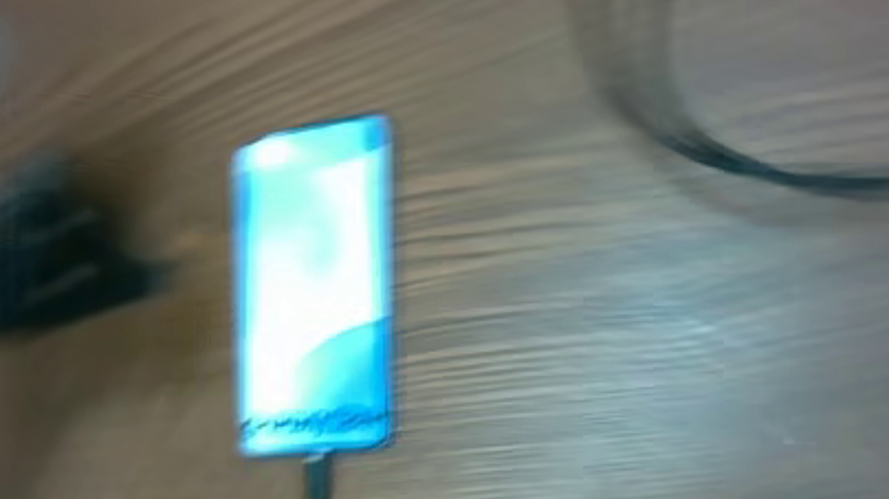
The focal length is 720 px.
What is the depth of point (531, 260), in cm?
31.5
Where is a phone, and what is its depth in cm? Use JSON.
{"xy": [313, 172], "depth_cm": 34.9}
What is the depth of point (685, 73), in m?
0.306
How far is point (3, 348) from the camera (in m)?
0.401
